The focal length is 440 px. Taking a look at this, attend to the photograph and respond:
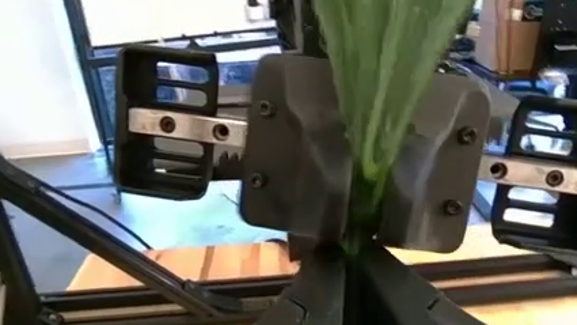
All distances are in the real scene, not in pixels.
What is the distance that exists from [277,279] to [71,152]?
3186 mm

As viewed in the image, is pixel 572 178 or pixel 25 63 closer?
pixel 572 178

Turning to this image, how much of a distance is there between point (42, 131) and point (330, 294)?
3.64 m

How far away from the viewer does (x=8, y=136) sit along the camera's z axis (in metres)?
3.23

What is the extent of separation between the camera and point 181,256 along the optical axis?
69.3cm

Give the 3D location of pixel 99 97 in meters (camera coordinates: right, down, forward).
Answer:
(-1.266, -0.435, 3.053)

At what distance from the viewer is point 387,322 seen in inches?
2.76

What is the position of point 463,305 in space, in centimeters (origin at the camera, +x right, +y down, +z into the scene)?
(22.6, 18.3, 54.5)

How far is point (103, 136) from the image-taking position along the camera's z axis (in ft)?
10.54

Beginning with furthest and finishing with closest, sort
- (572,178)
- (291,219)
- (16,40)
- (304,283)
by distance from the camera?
(16,40) > (572,178) > (291,219) > (304,283)

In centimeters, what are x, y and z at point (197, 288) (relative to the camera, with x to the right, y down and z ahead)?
(-10.9, 15.3, 53.2)

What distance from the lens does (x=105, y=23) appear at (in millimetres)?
2728

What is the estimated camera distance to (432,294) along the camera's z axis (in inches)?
2.88

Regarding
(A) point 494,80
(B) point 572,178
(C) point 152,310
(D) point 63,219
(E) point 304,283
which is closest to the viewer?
(E) point 304,283

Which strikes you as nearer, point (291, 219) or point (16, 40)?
point (291, 219)

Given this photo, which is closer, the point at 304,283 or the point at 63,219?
the point at 304,283

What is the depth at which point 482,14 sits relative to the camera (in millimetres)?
2237

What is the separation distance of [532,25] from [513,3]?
13.6 cm

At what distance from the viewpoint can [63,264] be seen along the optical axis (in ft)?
7.07

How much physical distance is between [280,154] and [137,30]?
2908 mm

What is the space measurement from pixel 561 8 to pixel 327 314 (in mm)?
2310

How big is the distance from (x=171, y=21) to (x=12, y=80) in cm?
121.7

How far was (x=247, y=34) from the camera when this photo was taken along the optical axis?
2.91 metres
